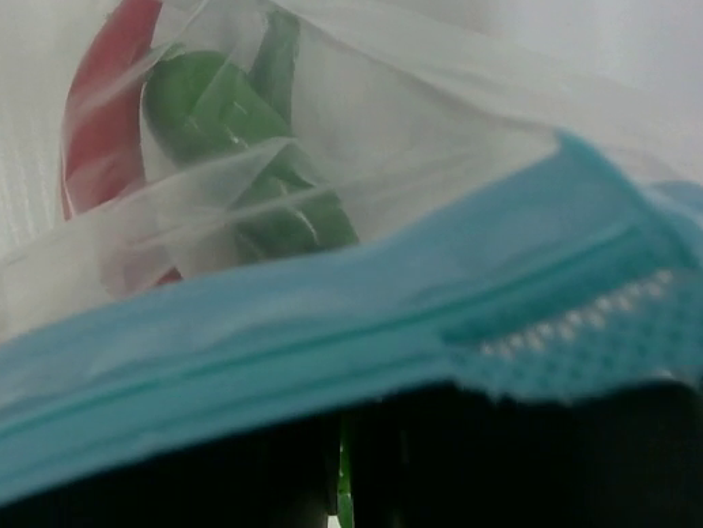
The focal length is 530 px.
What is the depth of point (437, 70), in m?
0.206
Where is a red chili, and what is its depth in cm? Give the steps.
Pixel: (102, 166)
Endpoints: (71, 87), (140, 94)
Apparent size = √((140 - 71)² + (94 - 87)²) = 69 px
True size ≈ 2.3 cm
Distance = focal length × true size / apparent size = 530 × 2.3 / 69 = 17.7 cm
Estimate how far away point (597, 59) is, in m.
0.224
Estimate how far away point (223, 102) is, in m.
0.178
